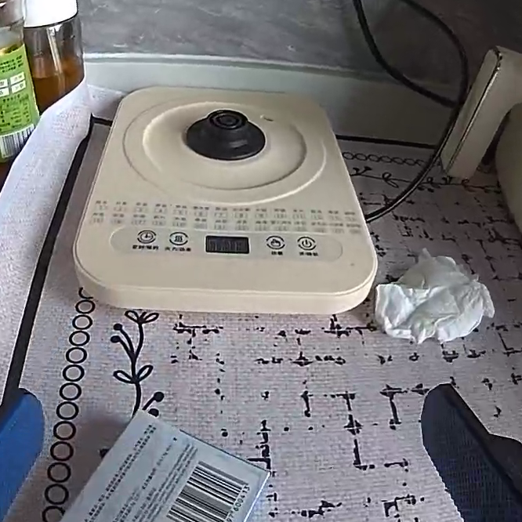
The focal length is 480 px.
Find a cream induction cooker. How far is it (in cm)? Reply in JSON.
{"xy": [223, 199], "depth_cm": 29.4}
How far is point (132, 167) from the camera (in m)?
0.310
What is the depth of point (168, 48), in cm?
38.6
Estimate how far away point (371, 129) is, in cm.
41.6
